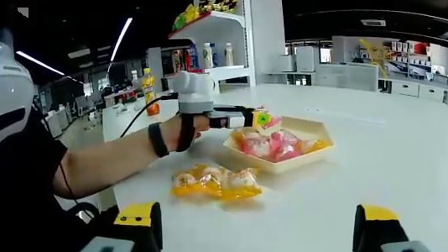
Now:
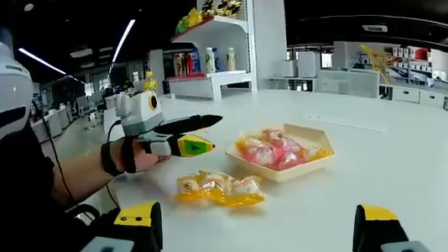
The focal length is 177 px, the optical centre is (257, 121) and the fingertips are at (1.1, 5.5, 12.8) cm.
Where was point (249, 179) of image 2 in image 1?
[246, 172]
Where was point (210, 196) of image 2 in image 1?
[207, 190]
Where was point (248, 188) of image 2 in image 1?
[245, 181]
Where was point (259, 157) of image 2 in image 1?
[256, 149]
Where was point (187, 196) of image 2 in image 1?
[183, 190]
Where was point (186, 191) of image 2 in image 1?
[182, 184]
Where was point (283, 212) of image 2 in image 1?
[280, 205]
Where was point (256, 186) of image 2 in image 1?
[252, 178]
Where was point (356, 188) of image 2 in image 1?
[355, 180]
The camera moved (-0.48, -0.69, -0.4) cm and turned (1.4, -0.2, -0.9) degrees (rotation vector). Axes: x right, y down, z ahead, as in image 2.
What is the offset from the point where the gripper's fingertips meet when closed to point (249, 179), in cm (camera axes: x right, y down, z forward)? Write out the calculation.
In image 1: (246, 172)
Lens distortion: small
Without the rotation = (246, 172) rotated by (-1.4, 0.2, 0.9) degrees = (246, 177)
Parallax in x = 246 - 249 = -3 px, too small to triangulate
Depth by eye: about 24.4 cm
Right of the camera: about -1.1 cm
Down from the camera: about 8.3 cm
From the fingertips = (right, down, depth) - fingertips = (-1.1, 8.3, 24.4) - (1.1, 5.5, 12.8) = (-2.2, 2.8, 11.6) cm
Would the fingertips close on that exact spot? no
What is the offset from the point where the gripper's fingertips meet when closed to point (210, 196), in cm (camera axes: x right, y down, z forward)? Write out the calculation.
In image 1: (207, 190)
Lens distortion: small
Without the rotation = (207, 190) rotated by (-1.4, 0.2, 0.9) degrees = (206, 194)
Parallax in x = 206 - 210 = -4 px, too small to triangulate
Depth by eye: about 22.3 cm
Right of the camera: about -6.4 cm
Down from the camera: about 10.4 cm
From the fingertips = (right, down, depth) - fingertips = (-6.4, 10.4, 22.3) - (1.1, 5.5, 12.8) = (-7.5, 4.9, 9.5) cm
Would the fingertips close on that exact spot? no
